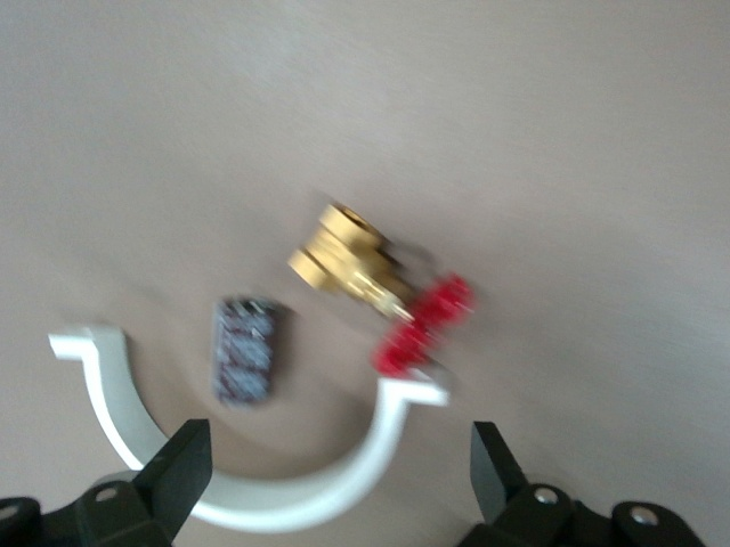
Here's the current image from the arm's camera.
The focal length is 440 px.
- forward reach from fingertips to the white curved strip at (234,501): 6 cm
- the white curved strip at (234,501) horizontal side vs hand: left
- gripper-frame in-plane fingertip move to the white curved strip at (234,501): 6 cm left, 6 cm down
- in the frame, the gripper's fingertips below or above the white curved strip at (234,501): above
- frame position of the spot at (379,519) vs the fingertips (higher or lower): lower
